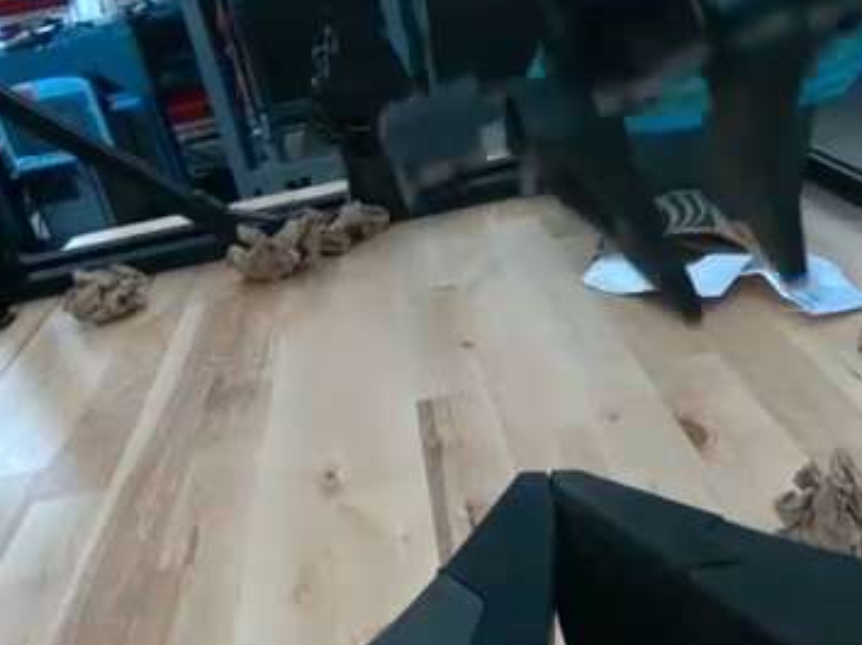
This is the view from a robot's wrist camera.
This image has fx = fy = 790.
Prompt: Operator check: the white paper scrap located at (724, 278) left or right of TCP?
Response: Right

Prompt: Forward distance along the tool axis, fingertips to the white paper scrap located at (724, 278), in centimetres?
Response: About 40.5 cm

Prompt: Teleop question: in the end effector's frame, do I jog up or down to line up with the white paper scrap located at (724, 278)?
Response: Down

